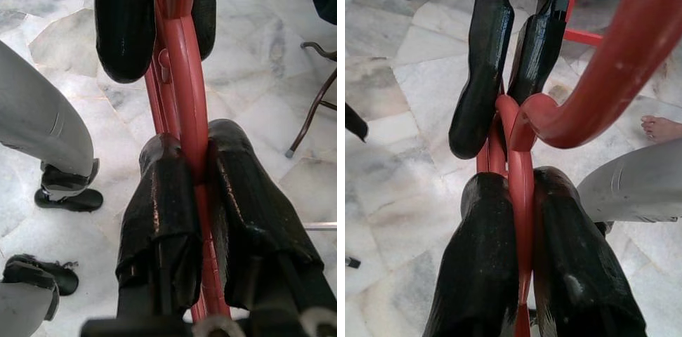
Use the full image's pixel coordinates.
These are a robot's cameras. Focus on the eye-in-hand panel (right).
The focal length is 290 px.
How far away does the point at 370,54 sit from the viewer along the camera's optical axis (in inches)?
42.79

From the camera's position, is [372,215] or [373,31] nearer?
[372,215]

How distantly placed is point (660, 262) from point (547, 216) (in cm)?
91.8

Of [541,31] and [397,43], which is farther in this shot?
[397,43]

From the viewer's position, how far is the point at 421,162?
93.9 centimetres

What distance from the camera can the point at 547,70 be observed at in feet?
0.407

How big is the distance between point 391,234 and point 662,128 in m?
0.897

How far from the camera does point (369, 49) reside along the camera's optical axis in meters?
1.095

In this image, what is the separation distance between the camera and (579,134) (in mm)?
65

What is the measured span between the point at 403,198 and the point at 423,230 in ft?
0.417

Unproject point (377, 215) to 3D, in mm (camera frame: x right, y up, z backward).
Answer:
(-438, -153, -880)

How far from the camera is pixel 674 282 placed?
32.50 inches

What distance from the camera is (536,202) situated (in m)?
0.075

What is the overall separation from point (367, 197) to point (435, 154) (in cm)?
25.9

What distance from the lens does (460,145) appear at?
0.382 feet

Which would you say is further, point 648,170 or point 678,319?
point 678,319

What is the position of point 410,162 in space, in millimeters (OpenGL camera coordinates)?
(-351, 18, -939)
